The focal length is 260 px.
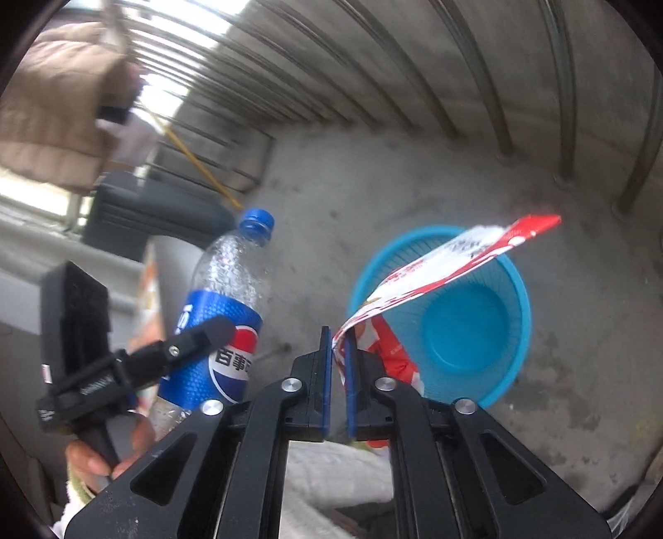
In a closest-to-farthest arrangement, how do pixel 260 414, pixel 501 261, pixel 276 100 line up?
1. pixel 260 414
2. pixel 501 261
3. pixel 276 100

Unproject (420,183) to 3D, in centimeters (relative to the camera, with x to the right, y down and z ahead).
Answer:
(20.4, -22.3, 58.5)

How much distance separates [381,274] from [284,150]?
951 mm

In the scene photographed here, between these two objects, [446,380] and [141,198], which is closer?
[446,380]

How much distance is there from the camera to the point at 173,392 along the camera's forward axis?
12.3 centimetres

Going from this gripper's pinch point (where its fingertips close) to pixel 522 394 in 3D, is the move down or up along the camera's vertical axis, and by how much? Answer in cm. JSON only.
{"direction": "down", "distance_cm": 19.1}

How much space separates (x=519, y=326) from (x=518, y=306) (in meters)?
0.023

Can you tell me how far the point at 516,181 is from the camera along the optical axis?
422 mm

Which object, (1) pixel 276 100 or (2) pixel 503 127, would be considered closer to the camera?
(2) pixel 503 127

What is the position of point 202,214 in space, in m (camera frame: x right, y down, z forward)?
(-0.596, -0.259, 0.987)

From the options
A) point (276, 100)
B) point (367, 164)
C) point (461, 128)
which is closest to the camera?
point (461, 128)

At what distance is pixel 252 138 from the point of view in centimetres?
110.3

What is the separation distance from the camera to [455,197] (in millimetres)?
517

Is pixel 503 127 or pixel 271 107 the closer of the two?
pixel 503 127

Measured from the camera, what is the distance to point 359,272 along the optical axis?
25.75 inches

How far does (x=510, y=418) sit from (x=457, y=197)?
48.3cm

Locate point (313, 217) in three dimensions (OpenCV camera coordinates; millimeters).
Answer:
(-81, -182, 819)

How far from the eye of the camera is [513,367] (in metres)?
0.222

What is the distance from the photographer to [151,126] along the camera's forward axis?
863 millimetres

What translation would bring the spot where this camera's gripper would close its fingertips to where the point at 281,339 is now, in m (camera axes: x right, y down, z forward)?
(-0.185, 0.179, 0.666)

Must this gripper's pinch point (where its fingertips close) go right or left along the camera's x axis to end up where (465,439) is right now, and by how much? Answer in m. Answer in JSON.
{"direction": "right", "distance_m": 0.032}

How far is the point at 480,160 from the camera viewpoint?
0.484m

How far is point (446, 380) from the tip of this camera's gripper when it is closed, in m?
0.284

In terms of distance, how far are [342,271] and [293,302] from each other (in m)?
0.207

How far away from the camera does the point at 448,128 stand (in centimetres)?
51.8

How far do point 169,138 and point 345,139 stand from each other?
1114mm

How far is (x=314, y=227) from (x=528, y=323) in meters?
0.683
